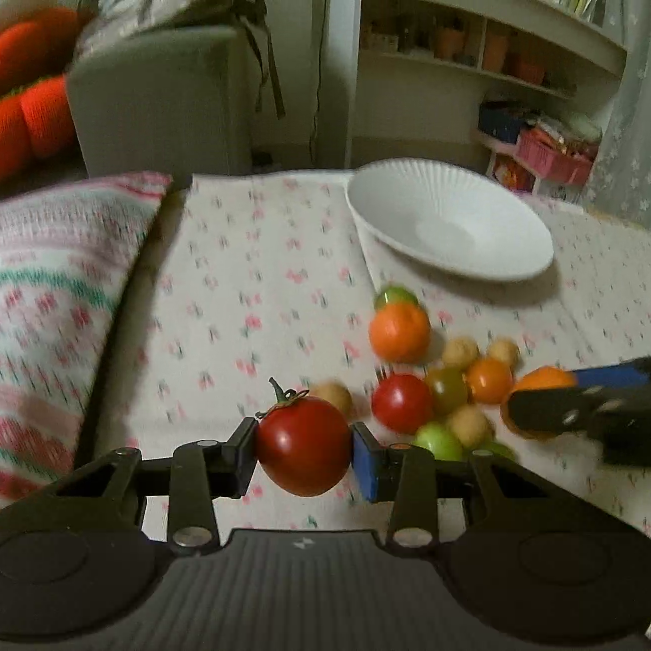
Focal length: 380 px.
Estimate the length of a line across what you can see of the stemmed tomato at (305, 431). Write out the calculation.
Actual size ≈ 3.7 cm
Opposite edges: (284, 489), (319, 397)
Apparent size = √((319 - 284)² + (489 - 397)²) = 98 px
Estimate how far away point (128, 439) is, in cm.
21.2
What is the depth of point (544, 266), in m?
0.269
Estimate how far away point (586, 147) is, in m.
0.869
